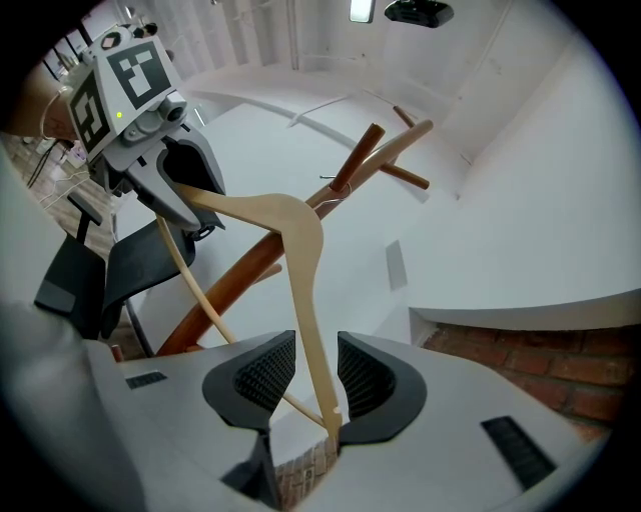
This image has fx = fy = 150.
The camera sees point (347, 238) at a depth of 78.1cm.
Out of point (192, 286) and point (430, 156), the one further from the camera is point (430, 156).
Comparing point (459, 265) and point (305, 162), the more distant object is point (305, 162).
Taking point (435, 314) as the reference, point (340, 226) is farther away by 37.3cm.
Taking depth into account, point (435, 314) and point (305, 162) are 109.3cm apart.
